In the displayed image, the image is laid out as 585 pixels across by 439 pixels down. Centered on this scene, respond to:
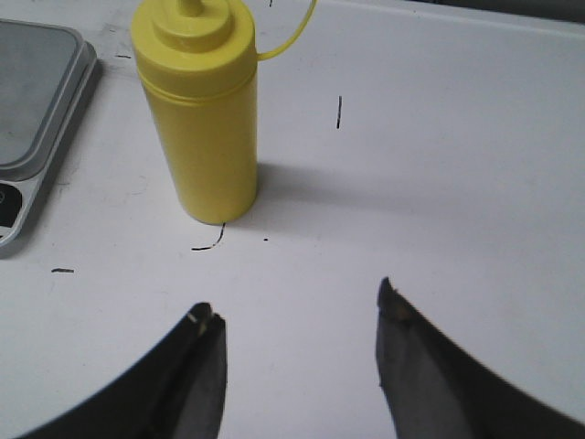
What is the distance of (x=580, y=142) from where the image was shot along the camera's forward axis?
41.5cm

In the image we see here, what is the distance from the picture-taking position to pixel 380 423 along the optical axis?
0.29 metres

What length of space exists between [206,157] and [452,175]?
0.22 m

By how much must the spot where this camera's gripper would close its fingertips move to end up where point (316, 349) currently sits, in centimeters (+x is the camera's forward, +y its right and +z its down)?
(19.5, 1.6, 6.5)

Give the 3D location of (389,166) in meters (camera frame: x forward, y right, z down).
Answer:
(0.389, 0.087, -0.036)

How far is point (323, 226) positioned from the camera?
0.36 meters

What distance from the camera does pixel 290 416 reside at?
0.29m

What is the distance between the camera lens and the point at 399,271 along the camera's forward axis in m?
0.34

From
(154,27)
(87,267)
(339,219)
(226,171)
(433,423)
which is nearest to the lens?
(433,423)

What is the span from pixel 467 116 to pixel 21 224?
1.249ft

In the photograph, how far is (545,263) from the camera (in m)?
0.35

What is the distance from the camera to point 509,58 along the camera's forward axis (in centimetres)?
46.0

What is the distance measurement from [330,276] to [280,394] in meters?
0.09

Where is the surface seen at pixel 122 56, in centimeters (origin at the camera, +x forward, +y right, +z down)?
(42.7, -15.7, -14.4)

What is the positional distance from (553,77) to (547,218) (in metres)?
0.17

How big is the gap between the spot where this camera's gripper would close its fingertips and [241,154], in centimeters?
18.4

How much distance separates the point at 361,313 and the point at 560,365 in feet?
0.47

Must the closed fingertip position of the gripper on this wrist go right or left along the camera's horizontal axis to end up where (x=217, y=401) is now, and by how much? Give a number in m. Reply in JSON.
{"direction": "left", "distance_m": 0.020}

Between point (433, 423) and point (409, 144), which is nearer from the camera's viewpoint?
point (433, 423)

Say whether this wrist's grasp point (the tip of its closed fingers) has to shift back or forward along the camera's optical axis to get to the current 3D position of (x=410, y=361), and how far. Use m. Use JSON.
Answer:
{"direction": "back", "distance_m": 0.030}

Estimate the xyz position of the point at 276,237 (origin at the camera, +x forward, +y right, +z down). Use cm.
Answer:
(35.1, -1.0, 2.2)

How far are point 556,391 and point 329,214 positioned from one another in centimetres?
19.9

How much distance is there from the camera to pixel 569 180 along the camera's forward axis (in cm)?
39.3

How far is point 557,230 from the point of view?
0.37 m

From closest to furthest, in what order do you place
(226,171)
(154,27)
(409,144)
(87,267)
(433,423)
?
(433,423) < (154,27) < (226,171) < (87,267) < (409,144)

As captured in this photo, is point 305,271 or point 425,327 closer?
point 425,327

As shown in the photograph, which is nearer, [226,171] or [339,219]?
[226,171]
